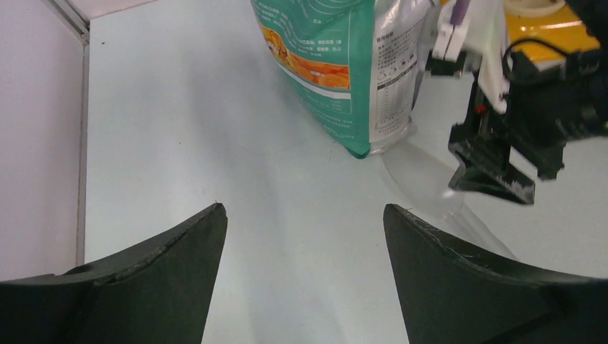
Question: Sideways distance, fingertips to the bag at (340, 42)?
Answer: right by 3.1 centimetres

Question: How far must the jaws travel forward to reach the level of the bag?
Answer: 15.8 centimetres

